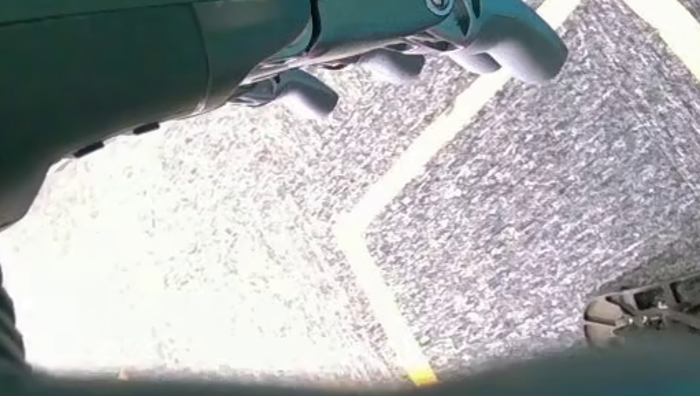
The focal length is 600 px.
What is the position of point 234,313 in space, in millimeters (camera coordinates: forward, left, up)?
(1098, 209, -212)

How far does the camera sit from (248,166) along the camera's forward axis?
1016 mm

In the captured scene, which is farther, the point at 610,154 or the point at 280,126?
the point at 280,126

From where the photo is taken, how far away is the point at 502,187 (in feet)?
2.31

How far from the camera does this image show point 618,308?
615 millimetres

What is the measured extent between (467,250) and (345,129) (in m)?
0.25

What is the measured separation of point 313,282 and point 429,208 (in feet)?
0.86

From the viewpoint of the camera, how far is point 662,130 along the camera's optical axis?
576mm

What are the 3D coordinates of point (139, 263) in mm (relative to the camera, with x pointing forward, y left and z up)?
(1309, 452, -143)

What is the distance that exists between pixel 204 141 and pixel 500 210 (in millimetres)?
592

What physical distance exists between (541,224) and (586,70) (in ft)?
0.58

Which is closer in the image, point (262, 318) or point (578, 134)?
point (578, 134)

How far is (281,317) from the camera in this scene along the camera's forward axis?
1.01 m

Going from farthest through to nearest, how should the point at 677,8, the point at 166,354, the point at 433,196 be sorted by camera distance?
the point at 166,354
the point at 433,196
the point at 677,8

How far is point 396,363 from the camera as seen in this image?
84.8 cm

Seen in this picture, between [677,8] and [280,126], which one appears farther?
[280,126]

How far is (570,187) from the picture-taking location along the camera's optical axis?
0.65 metres

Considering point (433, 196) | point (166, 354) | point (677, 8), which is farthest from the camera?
point (166, 354)

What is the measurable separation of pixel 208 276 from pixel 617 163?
0.78m

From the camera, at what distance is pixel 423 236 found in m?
0.79

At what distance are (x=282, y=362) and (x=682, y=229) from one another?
27.05 inches

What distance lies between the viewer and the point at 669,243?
582 millimetres

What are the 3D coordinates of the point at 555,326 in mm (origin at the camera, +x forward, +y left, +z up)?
(676, -243, -152)
